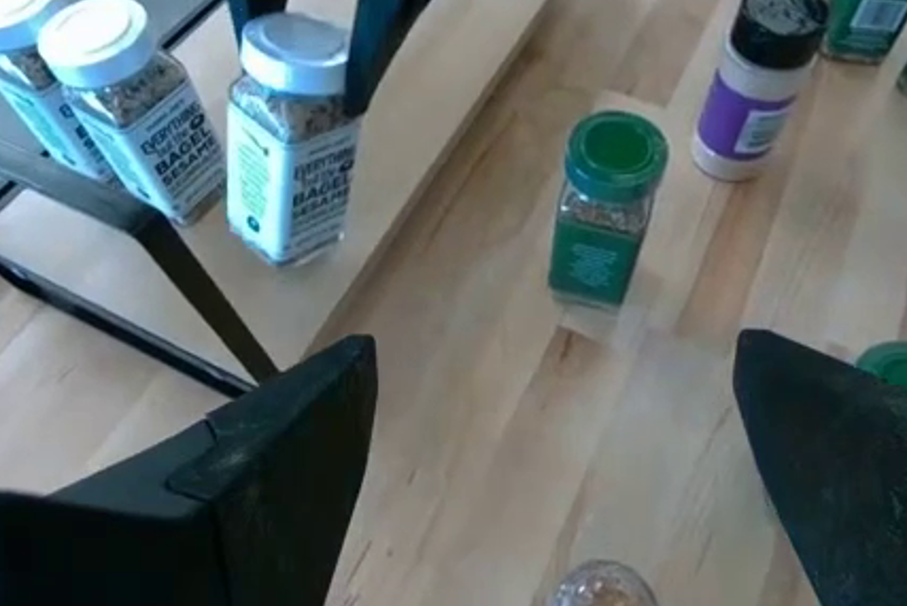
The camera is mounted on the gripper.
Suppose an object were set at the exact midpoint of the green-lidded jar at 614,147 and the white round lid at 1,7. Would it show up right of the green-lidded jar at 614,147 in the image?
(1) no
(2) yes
1
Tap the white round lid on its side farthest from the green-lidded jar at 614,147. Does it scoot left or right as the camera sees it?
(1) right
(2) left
1
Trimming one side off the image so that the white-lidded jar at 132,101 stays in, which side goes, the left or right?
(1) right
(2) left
1
